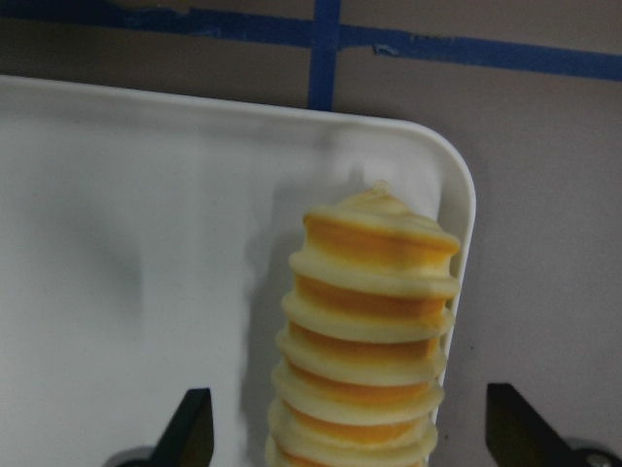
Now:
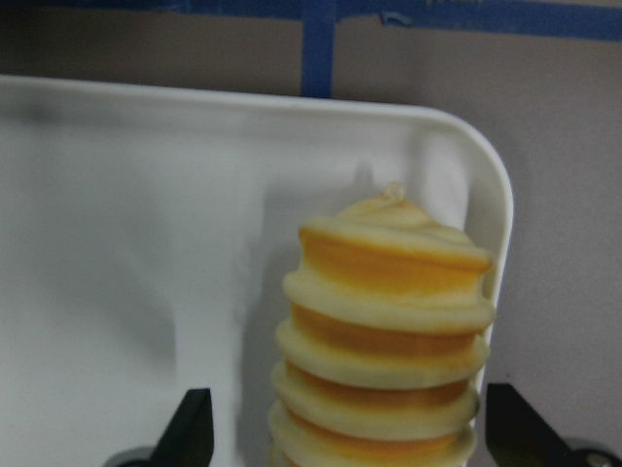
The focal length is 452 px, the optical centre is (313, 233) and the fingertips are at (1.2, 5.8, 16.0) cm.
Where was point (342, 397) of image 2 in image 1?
[336, 350]
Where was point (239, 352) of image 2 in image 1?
[247, 323]
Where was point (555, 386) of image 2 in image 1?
[511, 358]
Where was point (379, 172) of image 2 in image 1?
[369, 172]
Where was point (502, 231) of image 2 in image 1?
[467, 223]
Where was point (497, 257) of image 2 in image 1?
[462, 244]
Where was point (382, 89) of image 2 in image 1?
[373, 106]
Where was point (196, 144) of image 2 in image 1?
[219, 145]
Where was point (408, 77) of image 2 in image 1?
[394, 96]
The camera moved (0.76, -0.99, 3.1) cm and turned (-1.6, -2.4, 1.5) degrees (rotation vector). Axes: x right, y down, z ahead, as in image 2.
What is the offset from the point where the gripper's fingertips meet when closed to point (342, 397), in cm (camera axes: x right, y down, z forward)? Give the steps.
Same point in image 1: (336, 350)
Lens distortion: small
Corrected for the turn = (336, 350) rotated by (1.6, 2.4, -1.5) degrees = (358, 336)
Disparity in y = 336 − 397 = -61 px
Pixels from centre = 336 − 233 = 103 px
Depth = (focal length × move down − pixels from centre × move ahead) ÷ disparity = (452 × (-0.99) − 103 × 3.1) ÷ (-61) = (-447.48 − 319.3) ÷ (-61) = -766.78 ÷ (-61) = 12.6 cm
Right of the camera = (x − centre x) × depth ÷ focal length = (342 − 313) × 12.6 ÷ 452 = 0.8 cm
Down from the camera = (y − centre y) × depth ÷ focal length = (397 − 233) × 12.6 ÷ 452 = 4.6 cm
From the fingertips = (right, down, depth) − fingertips = (0.8, 4.6, 12.6) − (1.2, 5.8, 16.0) = (-0.4, -1.2, -3.4) cm
Would the fingertips close on that exact spot? maybe
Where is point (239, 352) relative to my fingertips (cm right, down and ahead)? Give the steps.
Same point in image 1: (247, 323)
Lens distortion: small
Corrected for the turn = (247, 323) rotated by (1.6, 2.4, -1.5) degrees = (269, 311)
Disparity in y = 311 − 352 = -41 px
Pixels from centre = 311 − 233 = 78 px
Depth = (focal length × move down − pixels from centre × move ahead) ÷ disparity = (452 × (-0.99) − 78 × 3.1) ÷ (-41) = (-447.48 − 241.8) ÷ (-41) = -689.28 ÷ (-41) = 16.8 cm
Right of the camera = (x − centre x) × depth ÷ focal length = (239 − 313) × 16.8 ÷ 452 = -2.8 cm
Down from the camera = (y − centre y) × depth ÷ focal length = (352 − 233) × 16.8 ÷ 452 = 4.4 cm
From the fingertips = (right, down, depth) − fingertips = (-2.8, 4.4, 16.8) − (1.2, 5.8, 16.0) = (-4.0, -1.4, 0.8) cm
Would the fingertips close on that exact spot? maybe
